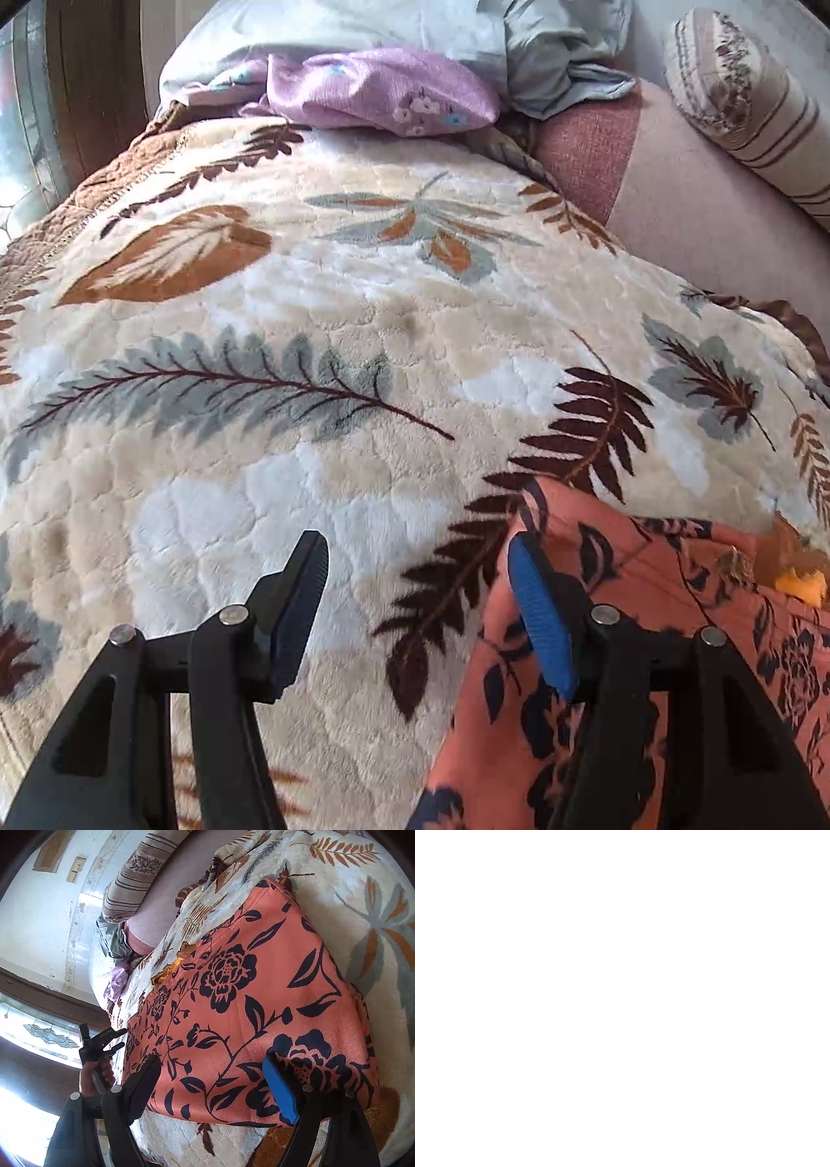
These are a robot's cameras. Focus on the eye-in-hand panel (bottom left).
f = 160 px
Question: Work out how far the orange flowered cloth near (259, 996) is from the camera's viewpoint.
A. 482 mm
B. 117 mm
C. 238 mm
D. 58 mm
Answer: B

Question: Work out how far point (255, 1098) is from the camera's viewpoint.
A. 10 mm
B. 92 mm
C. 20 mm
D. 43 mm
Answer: B

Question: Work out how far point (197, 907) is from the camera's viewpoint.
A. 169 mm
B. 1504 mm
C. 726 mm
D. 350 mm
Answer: D

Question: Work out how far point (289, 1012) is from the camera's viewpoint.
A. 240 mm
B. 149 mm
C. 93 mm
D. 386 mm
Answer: C

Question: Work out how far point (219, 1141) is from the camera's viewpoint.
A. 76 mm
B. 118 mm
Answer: B

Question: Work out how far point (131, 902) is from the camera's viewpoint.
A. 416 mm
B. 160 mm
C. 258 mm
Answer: A

